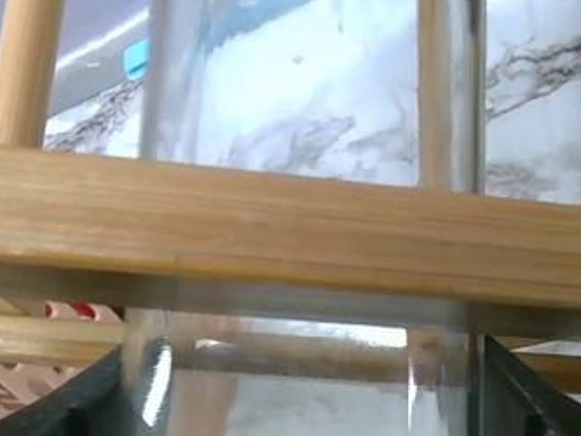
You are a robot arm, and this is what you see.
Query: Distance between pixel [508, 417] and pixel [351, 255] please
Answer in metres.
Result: ~0.052 metres
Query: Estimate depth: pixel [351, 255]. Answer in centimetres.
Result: ~7.3 centimetres
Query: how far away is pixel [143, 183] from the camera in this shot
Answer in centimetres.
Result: ~7.3 centimetres
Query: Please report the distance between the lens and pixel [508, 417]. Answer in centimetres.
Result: ~10.9 centimetres
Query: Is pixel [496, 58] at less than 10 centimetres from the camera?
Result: No
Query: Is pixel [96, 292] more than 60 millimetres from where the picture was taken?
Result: Yes
